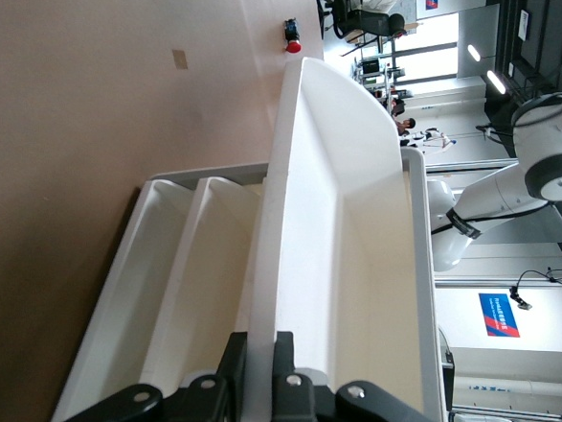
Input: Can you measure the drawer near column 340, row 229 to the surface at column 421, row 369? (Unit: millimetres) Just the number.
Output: 138
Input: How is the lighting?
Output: The room is brightly lit, with ceiling lights and bright windows in the background.
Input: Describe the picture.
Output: A sideways view shows black gripper fingers at an empty white drawer of a small drawer unit, with a brown surface, a white robot arm and a bright room around it.
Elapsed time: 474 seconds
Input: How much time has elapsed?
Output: 474 seconds have elapsed.
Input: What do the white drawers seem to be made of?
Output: Smooth plastic
